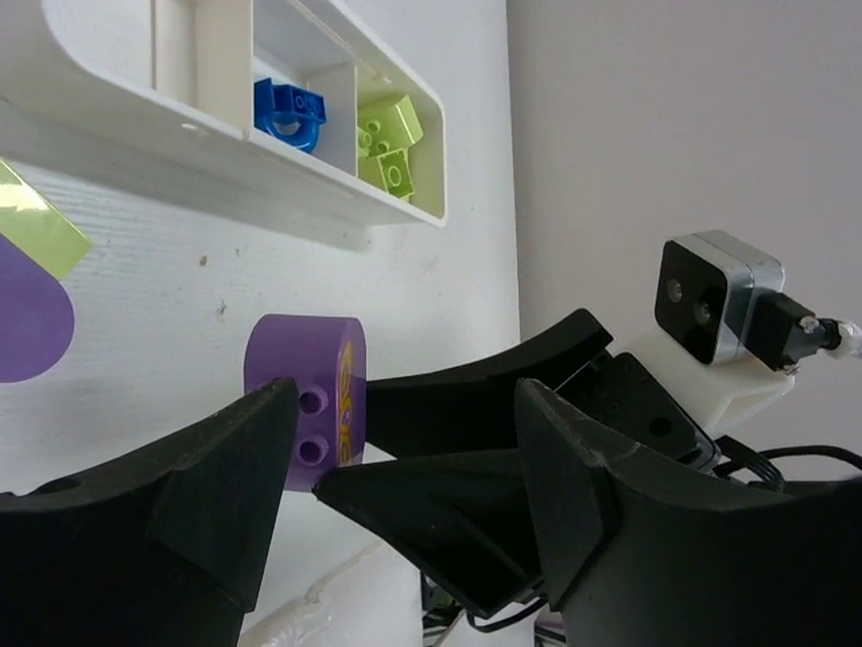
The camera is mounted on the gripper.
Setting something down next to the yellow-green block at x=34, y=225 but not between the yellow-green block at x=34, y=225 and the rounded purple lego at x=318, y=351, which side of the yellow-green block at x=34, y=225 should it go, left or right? left
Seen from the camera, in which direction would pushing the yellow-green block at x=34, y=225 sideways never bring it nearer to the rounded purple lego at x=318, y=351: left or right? left
